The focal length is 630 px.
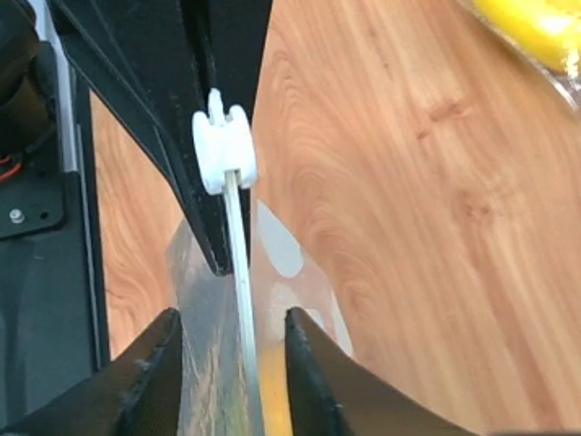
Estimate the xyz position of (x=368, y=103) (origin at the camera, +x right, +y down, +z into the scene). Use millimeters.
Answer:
(62, -92, 516)

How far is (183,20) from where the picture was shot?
12.2 cm

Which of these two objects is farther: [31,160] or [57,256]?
[31,160]

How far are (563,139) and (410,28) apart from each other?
158mm

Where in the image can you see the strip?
(246,277)

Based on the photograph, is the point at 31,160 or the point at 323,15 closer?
the point at 31,160

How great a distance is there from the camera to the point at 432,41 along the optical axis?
54.4 cm

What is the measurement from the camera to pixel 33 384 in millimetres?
410

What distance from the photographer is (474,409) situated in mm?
393

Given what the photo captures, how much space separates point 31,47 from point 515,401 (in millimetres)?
397

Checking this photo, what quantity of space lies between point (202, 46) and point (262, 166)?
36.3 centimetres

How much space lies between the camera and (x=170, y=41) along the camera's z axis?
123 mm

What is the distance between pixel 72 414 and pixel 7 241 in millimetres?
426

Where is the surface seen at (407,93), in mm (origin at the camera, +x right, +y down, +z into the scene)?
(93, -99, 518)

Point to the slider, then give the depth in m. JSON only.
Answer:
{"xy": [217, 147], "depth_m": 0.132}

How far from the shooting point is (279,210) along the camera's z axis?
1.542 feet

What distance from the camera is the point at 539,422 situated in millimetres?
388

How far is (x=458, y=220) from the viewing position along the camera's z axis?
458 millimetres
